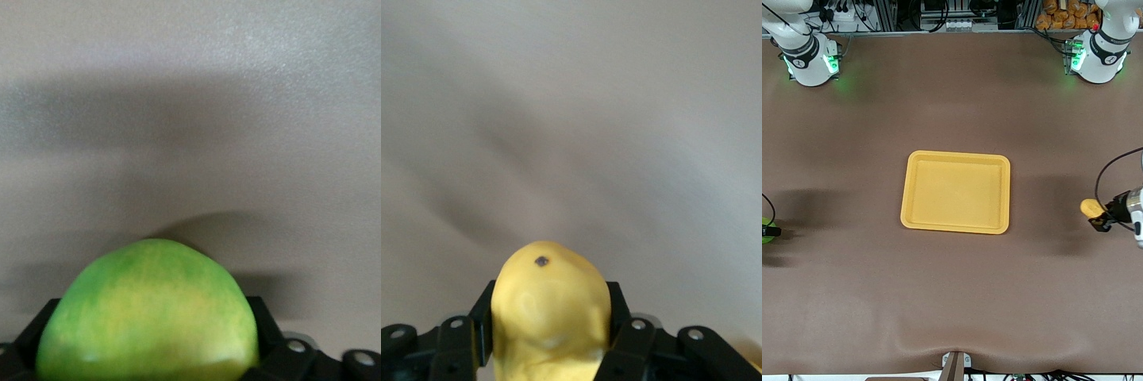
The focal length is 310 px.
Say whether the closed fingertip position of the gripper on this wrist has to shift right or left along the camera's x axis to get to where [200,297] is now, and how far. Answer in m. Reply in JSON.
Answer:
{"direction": "right", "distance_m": 0.022}

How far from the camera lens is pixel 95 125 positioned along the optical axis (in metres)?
0.13

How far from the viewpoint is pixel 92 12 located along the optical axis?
0.381 feet

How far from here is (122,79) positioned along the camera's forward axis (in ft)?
0.41

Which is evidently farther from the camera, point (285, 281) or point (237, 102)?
point (285, 281)

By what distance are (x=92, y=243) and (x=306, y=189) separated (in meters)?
0.10

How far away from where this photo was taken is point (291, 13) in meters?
0.12

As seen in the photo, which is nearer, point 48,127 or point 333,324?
point 48,127

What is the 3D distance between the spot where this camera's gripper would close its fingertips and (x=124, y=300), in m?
0.07

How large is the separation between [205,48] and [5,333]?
180 millimetres

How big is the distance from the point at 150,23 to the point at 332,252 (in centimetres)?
12.8

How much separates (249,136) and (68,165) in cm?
8.1

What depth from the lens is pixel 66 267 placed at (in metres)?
0.15

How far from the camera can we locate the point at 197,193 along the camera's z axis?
0.14 meters

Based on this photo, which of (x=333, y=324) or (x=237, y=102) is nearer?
(x=237, y=102)

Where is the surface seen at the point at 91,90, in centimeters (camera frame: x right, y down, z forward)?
(-4.1, -4.2, 12.5)

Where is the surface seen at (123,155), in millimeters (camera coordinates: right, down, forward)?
(-29, -15, 134)

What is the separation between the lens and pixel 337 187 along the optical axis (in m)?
0.14

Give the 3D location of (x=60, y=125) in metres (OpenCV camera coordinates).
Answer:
(-0.056, -0.028, 0.130)

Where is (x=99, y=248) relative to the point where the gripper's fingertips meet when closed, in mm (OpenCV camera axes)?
(-26, -32, -15)

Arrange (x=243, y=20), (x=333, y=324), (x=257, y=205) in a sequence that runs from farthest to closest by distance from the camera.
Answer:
1. (x=333, y=324)
2. (x=257, y=205)
3. (x=243, y=20)

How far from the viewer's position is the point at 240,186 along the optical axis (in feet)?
0.45

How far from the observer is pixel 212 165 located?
0.442ft

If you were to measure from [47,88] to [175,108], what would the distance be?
2.13 inches

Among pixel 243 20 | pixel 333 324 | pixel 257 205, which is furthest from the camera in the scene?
pixel 333 324

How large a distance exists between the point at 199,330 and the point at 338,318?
0.10m
